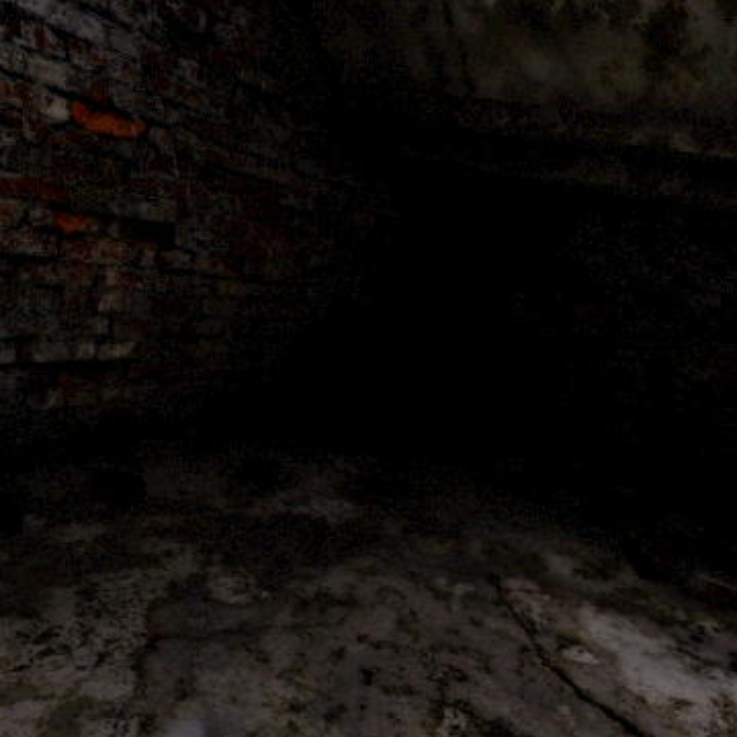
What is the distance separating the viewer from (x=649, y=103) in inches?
105

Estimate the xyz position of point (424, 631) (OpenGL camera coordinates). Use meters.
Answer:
(0.17, -0.77, -1.80)

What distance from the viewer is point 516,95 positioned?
9.86 feet

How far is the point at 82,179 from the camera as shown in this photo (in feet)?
8.87

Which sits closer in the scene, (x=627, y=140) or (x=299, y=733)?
(x=299, y=733)

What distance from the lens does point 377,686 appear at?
1.53 m

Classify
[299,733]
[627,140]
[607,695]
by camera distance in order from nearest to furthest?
[299,733], [607,695], [627,140]

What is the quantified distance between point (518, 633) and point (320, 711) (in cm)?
73

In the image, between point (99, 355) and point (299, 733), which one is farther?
point (99, 355)

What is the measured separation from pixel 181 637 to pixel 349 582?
1.88 feet

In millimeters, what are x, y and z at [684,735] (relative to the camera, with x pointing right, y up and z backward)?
(821, -951, -1488)

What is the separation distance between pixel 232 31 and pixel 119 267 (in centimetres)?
112

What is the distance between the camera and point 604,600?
7.10 ft

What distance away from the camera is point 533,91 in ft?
9.65

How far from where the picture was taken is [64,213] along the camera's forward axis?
8.76 ft

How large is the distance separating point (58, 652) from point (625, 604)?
5.79 feet

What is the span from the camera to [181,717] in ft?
4.41

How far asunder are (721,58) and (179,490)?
250 centimetres

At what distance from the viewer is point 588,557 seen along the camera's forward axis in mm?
2515

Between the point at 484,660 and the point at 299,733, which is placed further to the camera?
the point at 484,660

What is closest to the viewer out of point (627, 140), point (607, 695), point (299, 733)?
point (299, 733)

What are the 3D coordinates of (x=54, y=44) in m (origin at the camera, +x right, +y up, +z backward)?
(-1.02, 1.04, -2.53)

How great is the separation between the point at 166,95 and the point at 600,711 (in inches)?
108
